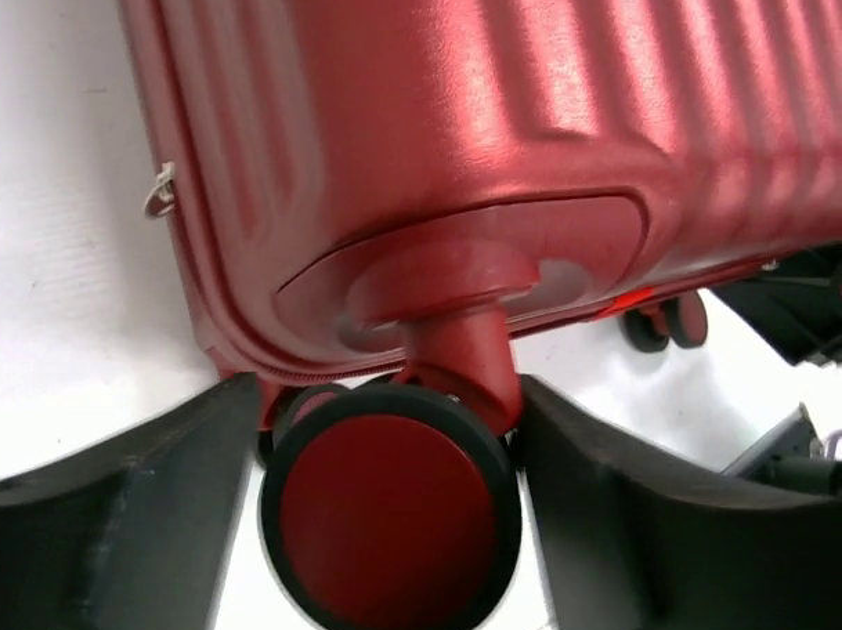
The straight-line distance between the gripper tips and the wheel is 5 cm.
